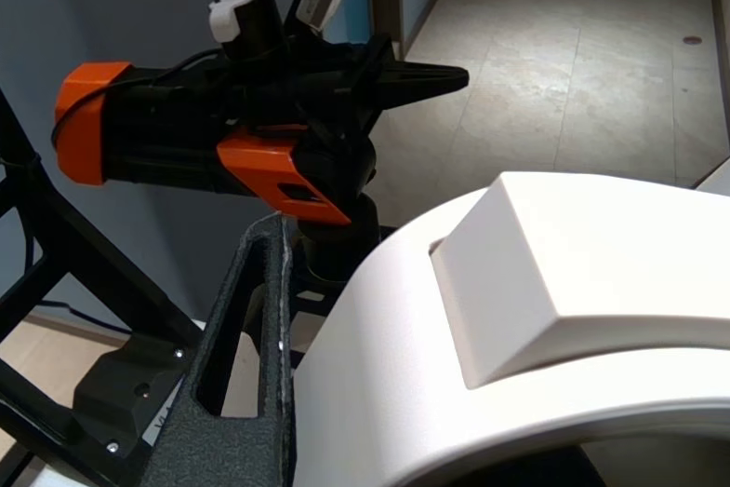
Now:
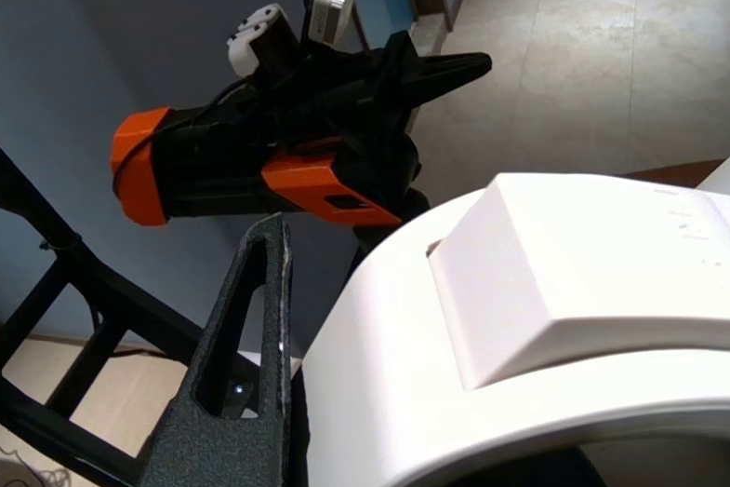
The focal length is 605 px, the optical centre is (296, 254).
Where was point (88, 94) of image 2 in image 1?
[37, 36]
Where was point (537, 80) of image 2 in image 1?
[475, 124]
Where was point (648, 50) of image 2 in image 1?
[577, 117]
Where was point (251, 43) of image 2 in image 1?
[235, 9]
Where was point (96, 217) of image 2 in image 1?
hidden
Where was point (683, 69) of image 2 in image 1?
[605, 140]
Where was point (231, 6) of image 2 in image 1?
out of view
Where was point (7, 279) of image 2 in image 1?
out of view
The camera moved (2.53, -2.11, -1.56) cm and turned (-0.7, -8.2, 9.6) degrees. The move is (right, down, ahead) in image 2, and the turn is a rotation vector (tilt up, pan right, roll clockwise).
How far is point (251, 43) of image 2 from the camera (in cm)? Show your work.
In image 1: (235, 9)
Lens distortion: small
With the camera's turn undone = (235, 9) rotated by (0.7, 8.2, -9.6) degrees = (281, 9)
Disparity in y = 9 - 43 = -34 px
Pixels from centre = 9 - 254 = -245 px
Depth = (focal length · move down - pixels from centre · move ahead) / disparity = (605 · (-2.11) - (-245) · (-1.56)) / (-34) = (-1276.55 - 382.2) / (-34) = -1658.75 / (-34) = 48.8 cm
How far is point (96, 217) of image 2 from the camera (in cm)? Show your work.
In image 1: hidden, so can't triangulate
Estimated depth ≈ 117.6 cm
